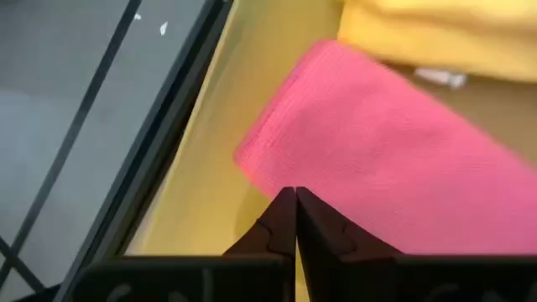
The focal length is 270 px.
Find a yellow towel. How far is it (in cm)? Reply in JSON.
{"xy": [424, 42], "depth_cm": 12.4}
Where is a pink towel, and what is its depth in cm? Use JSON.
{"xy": [353, 137], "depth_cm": 12.6}
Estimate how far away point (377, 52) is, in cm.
13.2
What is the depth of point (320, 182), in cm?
12.8
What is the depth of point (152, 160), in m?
0.17
